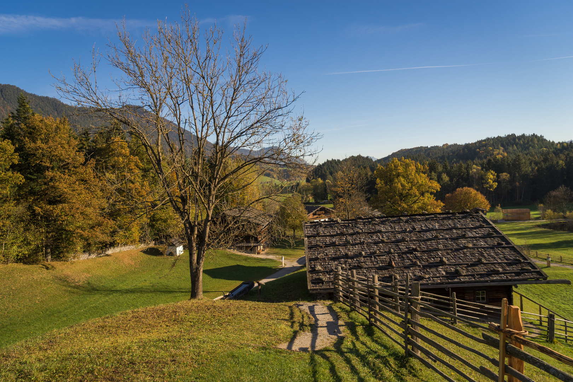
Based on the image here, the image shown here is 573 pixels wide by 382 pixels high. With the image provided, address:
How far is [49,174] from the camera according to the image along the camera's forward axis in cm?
2456

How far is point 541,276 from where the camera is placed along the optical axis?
42.4 feet

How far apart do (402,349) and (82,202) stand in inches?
1108

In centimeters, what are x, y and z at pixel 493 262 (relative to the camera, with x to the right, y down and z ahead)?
(1025, 354, 1415)

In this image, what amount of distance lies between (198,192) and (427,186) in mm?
33217

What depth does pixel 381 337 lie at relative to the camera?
8711 millimetres

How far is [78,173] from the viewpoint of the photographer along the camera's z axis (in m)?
26.5

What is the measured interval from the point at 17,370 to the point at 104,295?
806 inches

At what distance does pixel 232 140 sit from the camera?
43.9 feet

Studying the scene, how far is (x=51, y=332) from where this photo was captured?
29.9ft

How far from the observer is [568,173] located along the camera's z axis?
7988 centimetres

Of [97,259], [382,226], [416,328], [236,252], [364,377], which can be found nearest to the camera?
[364,377]

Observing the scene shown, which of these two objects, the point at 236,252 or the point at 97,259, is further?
the point at 236,252

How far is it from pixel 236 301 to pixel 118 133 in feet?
31.0

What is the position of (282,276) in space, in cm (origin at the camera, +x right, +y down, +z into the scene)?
(-44, 844, 2828)

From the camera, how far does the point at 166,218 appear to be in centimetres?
3478

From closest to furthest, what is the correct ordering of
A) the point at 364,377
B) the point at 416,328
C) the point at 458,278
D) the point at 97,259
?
the point at 364,377, the point at 416,328, the point at 458,278, the point at 97,259

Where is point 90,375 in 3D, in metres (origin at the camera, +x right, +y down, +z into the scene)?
(-3.67, 3.46, 5.37)

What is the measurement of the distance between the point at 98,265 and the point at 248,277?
48.9 ft

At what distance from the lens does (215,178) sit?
1338cm

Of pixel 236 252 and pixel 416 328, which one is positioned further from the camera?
pixel 236 252

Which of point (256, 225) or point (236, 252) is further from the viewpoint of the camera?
point (236, 252)

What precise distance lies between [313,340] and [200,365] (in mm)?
3408
